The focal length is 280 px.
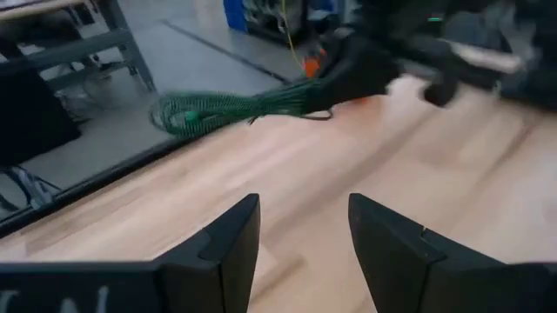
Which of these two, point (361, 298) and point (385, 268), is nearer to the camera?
point (385, 268)

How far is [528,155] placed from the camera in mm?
424

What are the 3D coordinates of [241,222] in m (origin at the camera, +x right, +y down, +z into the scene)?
(-0.011, 0.018, 0.080)

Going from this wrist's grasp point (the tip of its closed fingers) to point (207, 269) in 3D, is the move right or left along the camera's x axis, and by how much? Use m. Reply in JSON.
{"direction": "left", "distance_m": 0.025}

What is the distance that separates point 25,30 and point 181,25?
2.22m

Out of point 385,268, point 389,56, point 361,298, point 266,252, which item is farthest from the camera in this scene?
point 266,252

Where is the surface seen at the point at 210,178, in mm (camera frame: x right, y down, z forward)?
(-114, 32, 453)

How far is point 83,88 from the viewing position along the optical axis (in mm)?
2667

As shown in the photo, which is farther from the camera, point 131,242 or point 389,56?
point 131,242

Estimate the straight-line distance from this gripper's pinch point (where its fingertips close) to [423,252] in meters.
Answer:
0.05

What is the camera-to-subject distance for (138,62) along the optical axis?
256.5 centimetres

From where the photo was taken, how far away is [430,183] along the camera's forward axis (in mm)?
403

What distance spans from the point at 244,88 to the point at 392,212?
2.55 m

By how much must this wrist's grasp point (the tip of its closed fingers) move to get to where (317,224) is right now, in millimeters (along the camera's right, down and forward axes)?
(37, 67, 258)

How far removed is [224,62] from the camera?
3.00 metres

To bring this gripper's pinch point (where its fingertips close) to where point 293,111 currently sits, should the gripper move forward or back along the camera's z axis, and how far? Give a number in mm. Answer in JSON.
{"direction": "forward", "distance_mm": 172}

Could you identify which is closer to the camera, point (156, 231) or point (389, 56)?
point (389, 56)

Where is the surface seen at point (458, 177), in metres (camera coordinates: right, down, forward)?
(0.257, 0.027, 0.405)

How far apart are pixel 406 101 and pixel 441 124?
94 millimetres

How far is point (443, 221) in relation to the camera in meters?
0.35

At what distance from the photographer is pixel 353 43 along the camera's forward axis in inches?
10.47

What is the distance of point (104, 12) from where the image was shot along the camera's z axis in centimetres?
222.1

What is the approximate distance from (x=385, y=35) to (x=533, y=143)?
370mm

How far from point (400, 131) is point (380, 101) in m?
0.11

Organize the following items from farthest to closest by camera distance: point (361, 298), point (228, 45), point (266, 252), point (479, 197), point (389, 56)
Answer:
point (228, 45) → point (479, 197) → point (266, 252) → point (361, 298) → point (389, 56)

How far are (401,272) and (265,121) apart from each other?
0.51 metres

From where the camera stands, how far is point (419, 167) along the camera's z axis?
42.7 centimetres
